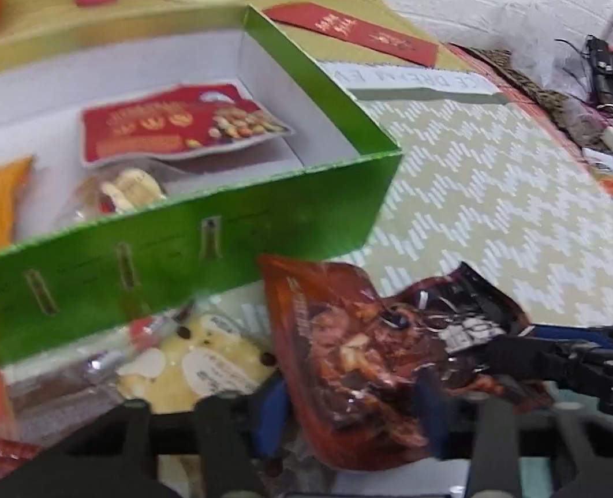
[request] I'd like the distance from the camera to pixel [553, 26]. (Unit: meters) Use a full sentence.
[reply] The distance from the camera to pixel [553, 26] is 0.794 meters.
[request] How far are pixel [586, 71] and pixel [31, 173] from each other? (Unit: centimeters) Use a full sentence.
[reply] Pixel [31, 173] lies at a distance from pixel [586, 71] of about 105.3 centimeters.
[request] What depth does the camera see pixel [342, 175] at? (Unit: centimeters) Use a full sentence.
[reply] The estimated depth of pixel [342, 175] from the camera is 18.2 centimeters.
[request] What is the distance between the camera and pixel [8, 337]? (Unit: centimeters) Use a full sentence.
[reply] Pixel [8, 337] lies at roughly 14.6 centimeters from the camera.
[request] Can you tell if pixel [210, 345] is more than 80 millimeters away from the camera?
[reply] yep
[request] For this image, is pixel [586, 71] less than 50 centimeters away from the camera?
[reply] nope
